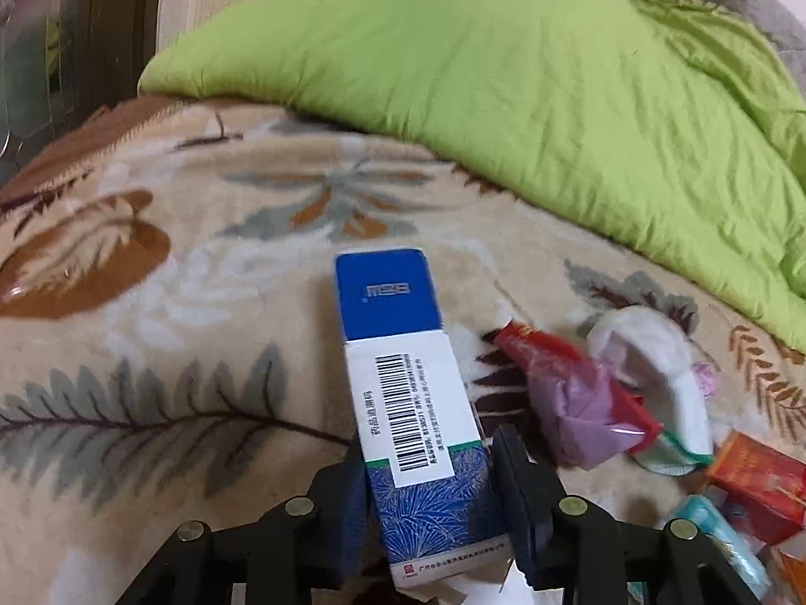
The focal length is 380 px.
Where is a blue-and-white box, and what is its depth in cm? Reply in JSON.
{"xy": [440, 516], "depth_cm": 9.1}
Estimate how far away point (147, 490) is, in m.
0.10
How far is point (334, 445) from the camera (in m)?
0.13
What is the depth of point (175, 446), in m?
0.11
